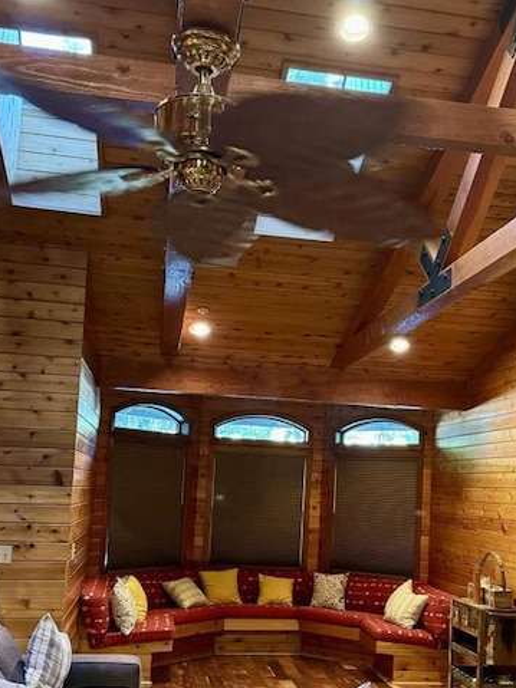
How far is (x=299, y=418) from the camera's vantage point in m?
8.73

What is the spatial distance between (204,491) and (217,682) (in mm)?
2374

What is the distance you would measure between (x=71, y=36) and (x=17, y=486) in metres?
2.96

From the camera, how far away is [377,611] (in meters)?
7.78

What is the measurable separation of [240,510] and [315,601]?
1.33 m

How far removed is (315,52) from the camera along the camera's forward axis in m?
4.27

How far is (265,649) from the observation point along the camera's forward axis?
771 centimetres

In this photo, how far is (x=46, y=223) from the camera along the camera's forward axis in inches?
222

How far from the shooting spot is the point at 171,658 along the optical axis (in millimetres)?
7090

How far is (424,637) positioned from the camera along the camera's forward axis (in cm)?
673

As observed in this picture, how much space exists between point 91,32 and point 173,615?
5026 mm

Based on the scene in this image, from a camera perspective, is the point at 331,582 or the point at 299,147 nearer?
the point at 299,147

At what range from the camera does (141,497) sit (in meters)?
8.10

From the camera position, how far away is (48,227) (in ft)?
18.6

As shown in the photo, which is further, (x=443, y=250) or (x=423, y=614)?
(x=423, y=614)

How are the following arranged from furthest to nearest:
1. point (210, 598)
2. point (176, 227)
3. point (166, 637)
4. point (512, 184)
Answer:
point (210, 598) > point (166, 637) > point (512, 184) > point (176, 227)

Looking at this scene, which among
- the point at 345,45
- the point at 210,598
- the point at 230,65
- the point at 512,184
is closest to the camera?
the point at 230,65

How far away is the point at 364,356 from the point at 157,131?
431cm

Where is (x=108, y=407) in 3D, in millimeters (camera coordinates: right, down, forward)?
(-1539, 672, 7972)

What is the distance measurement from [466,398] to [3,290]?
4367 millimetres

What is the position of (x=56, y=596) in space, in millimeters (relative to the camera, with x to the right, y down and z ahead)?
(-1423, 1795, 5328)

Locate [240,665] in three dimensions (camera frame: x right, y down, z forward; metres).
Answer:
(-0.17, 3.16, 7.20)

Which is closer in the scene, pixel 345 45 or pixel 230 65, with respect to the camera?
pixel 230 65
